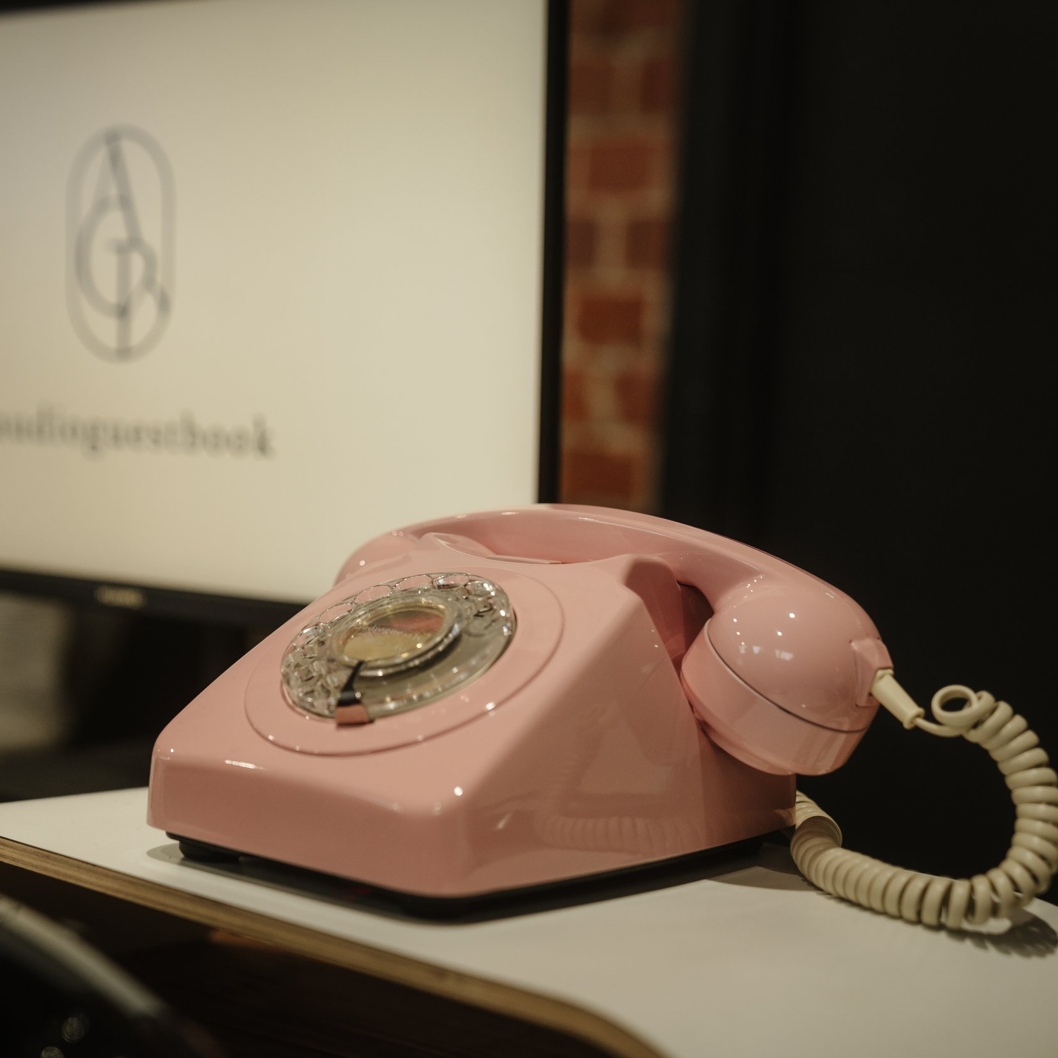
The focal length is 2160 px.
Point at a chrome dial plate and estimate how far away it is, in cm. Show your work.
Location: (398, 644)
Edges: (282, 682), (509, 606)
Size in pixels = sqrt((509 - 282)^2 + (682 - 606)^2) = 239 px
Real size: about 7.9 cm
Distance = focal length * real size / size in pixels = 2160 * 7.9 / 239 = 71.4 cm
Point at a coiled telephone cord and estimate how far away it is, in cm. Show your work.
Location: (934, 888)
Edges: (842, 898), (1045, 755)
Size in pixels = sqrt((1045 - 842)^2 + (898 - 755)^2) = 248 px
Real size: about 7.8 cm
Distance = focal length * real size / size in pixels = 2160 * 7.8 / 248 = 67.9 cm
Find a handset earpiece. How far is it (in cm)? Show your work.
Location: (785, 673)
Edges: (766, 574), (806, 774)
Size in pixels = sqrt((806 - 766)^2 + (774 - 574)^2) = 204 px
Real size: about 6.6 cm
Distance = focal length * real size / size in pixels = 2160 * 6.6 / 204 = 69.9 cm
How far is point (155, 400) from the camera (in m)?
1.019
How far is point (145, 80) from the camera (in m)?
1.010
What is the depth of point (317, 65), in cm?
94.1
